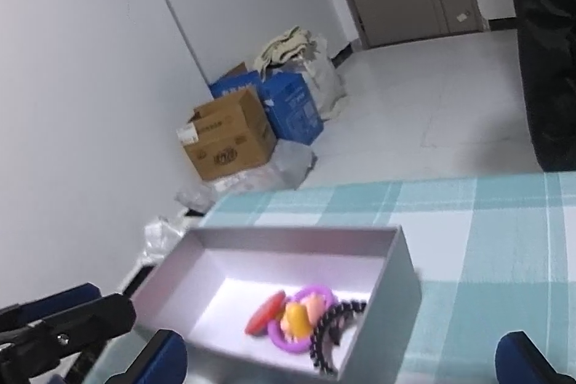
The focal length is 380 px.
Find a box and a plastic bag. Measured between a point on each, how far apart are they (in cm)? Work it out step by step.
Box: at (229, 136), depth ≈ 114.6 cm
Plastic bag: at (290, 162), depth ≈ 124.4 cm
Offset across the image ≈ 20.0 cm
Depth offset = 124.4 − 114.6 = 9.8 cm
Total distance = √(offset across the image² + depth offset²) = √(20.0² + 9.8²) = 22.3 cm
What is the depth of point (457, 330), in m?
0.215
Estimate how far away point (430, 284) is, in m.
0.252
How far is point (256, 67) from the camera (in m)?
1.462
